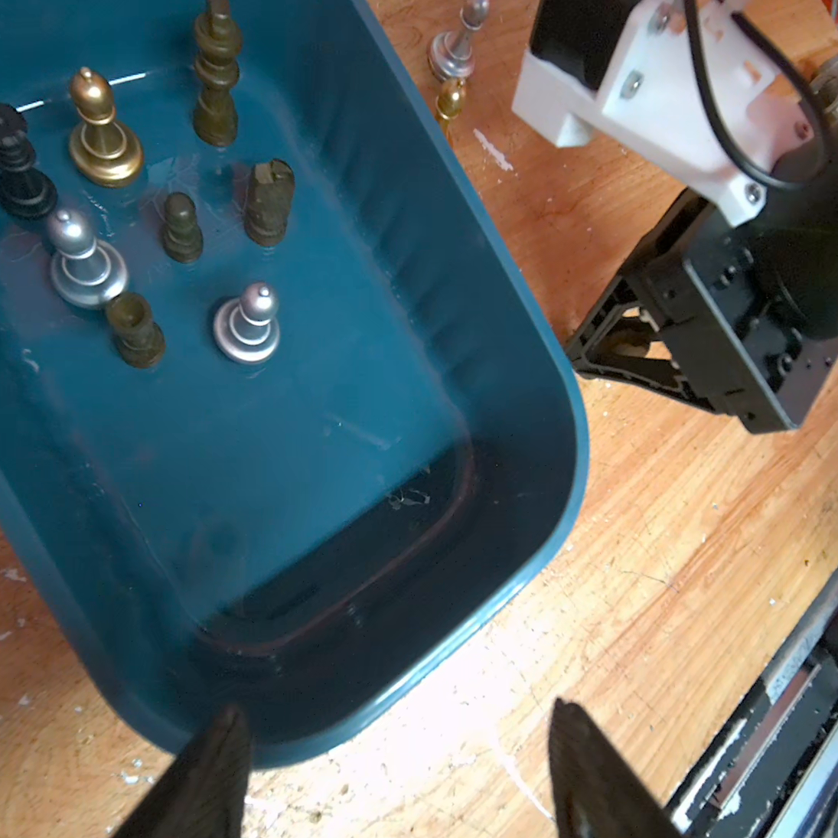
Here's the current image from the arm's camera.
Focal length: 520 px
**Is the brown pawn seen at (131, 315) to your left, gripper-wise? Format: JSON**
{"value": true}

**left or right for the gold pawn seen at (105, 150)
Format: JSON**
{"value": "left"}

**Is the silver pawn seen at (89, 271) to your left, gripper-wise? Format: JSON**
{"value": true}

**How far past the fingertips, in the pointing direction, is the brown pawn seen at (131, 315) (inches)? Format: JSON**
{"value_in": 4}

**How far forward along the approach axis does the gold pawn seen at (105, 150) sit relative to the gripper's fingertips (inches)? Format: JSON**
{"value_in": 6}

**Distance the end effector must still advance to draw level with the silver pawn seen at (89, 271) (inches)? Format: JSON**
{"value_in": 5}

